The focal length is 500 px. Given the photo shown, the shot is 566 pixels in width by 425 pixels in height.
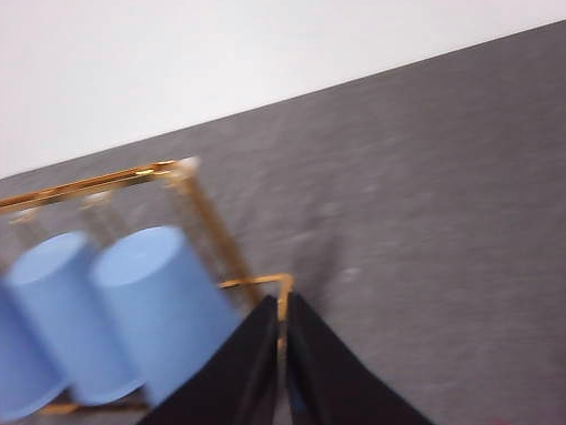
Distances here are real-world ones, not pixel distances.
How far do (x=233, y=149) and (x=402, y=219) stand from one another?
0.322 meters

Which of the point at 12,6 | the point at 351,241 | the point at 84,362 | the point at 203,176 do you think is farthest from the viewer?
the point at 12,6

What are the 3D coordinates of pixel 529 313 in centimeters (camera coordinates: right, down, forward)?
(16.3, 6.7, 33.7)

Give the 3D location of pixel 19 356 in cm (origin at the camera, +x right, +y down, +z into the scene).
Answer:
(-19.2, 10.5, 37.0)

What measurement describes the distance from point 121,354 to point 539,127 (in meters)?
0.420

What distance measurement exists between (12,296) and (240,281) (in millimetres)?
164

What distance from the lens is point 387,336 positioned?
366mm

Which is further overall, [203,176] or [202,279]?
[203,176]

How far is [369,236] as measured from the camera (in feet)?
1.488

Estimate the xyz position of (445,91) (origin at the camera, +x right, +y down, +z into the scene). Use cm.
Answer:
(19.6, -14.6, 60.0)

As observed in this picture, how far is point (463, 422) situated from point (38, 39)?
0.810m

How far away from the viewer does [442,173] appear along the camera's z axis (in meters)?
0.482

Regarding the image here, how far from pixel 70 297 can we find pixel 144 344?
73 mm

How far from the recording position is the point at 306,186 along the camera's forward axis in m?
0.556

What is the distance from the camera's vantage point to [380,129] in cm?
59.2

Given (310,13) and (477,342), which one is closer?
(477,342)

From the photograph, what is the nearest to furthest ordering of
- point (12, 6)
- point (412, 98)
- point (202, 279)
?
point (202, 279)
point (412, 98)
point (12, 6)

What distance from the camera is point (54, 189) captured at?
36.5cm

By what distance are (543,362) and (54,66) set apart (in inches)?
31.99

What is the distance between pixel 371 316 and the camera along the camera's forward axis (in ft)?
1.267

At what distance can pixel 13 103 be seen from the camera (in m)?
0.886

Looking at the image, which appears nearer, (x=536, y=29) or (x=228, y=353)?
(x=228, y=353)

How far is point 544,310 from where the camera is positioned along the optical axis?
13.16 inches
